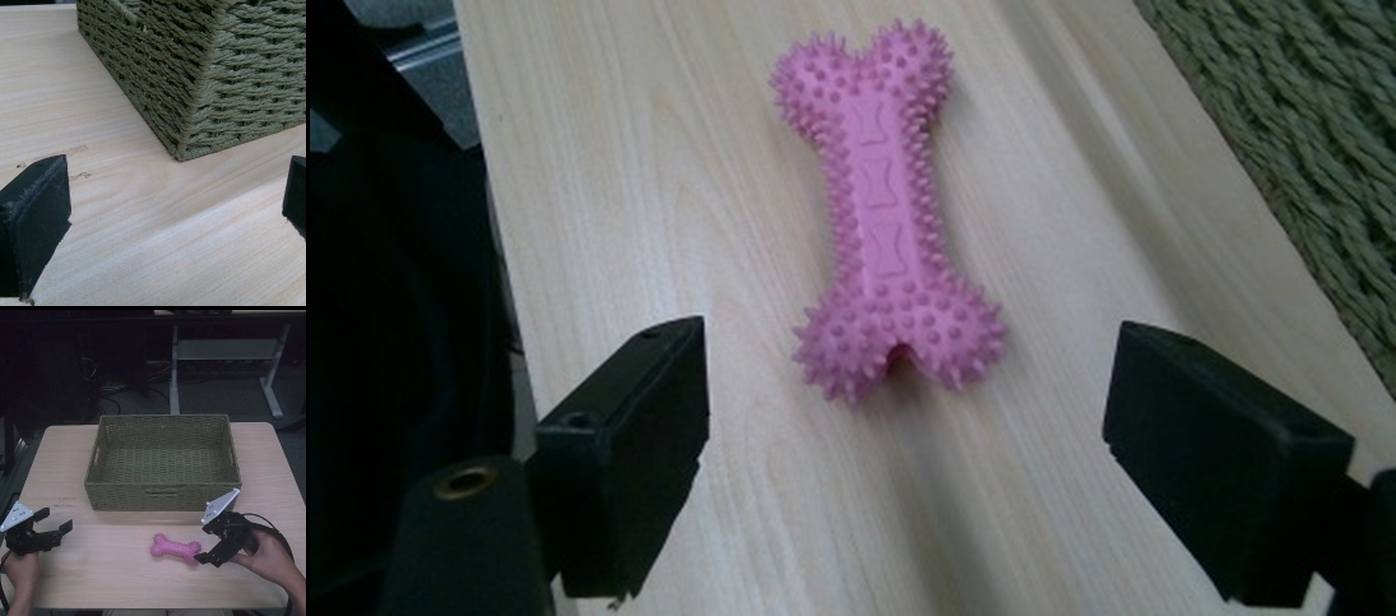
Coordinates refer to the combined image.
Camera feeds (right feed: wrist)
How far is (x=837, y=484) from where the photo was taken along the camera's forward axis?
6.52 inches

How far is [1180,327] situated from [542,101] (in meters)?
0.24

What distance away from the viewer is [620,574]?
0.217 feet

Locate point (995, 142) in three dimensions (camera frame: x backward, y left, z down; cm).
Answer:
(-19.0, -4.9, -5.6)

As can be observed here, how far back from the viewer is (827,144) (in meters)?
0.17

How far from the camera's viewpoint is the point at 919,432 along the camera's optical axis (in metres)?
0.17

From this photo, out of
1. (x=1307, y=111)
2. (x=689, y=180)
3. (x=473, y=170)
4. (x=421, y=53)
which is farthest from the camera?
(x=421, y=53)

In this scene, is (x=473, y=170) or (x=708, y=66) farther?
(x=473, y=170)

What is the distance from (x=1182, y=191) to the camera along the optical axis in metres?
0.18

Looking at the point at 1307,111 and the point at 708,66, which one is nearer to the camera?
the point at 1307,111

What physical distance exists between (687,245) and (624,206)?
0.096 ft

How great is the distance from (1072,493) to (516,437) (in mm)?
249

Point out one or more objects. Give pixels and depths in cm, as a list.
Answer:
- basket (1298, 116): 15.4 cm
- toy (881, 217): 15.7 cm

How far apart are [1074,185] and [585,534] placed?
0.563 feet

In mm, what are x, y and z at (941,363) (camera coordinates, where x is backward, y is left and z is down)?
(-146, -23, 15)

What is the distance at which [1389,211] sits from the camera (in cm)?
14.0

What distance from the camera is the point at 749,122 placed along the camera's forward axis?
202 millimetres

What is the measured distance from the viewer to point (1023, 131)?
0.19 metres
